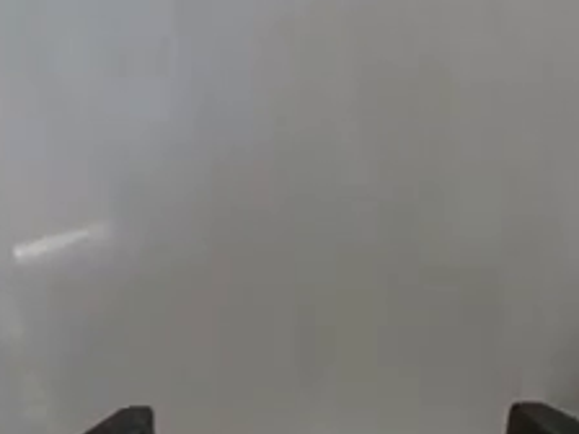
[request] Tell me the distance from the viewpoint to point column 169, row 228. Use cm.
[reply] 15.2 centimeters
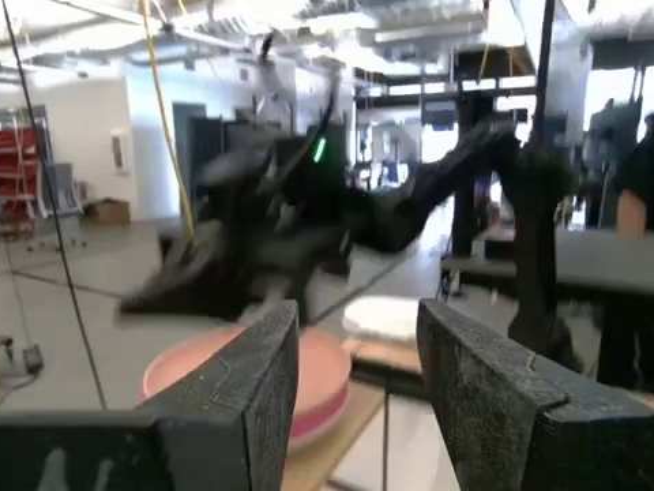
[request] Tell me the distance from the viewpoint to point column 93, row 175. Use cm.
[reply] 529.5 centimeters
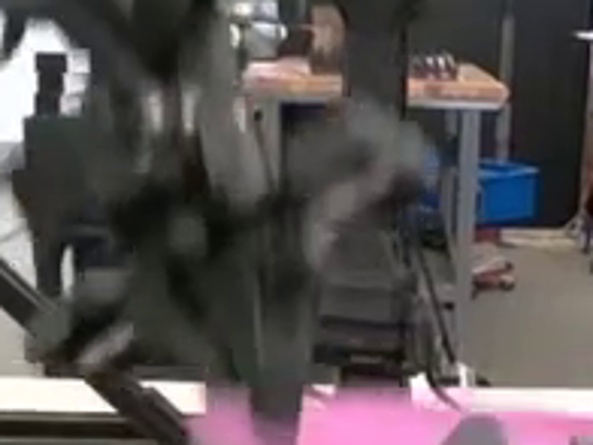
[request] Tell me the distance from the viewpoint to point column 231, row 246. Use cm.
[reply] 35.9 centimeters
